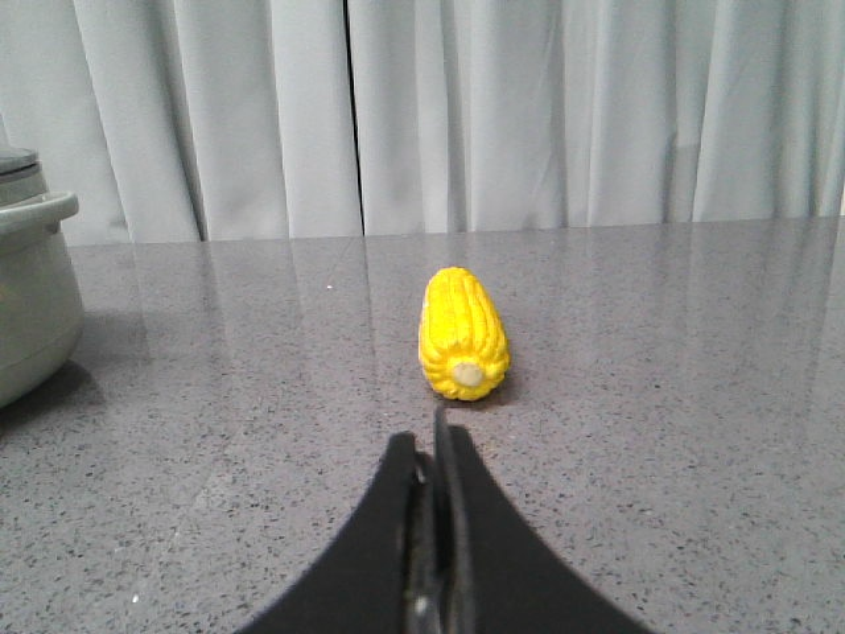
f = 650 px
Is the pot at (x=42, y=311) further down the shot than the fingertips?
no
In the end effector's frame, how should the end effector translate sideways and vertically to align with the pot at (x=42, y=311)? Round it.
left by 23 cm, down by 7 cm
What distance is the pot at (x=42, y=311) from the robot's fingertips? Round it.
around 35 cm
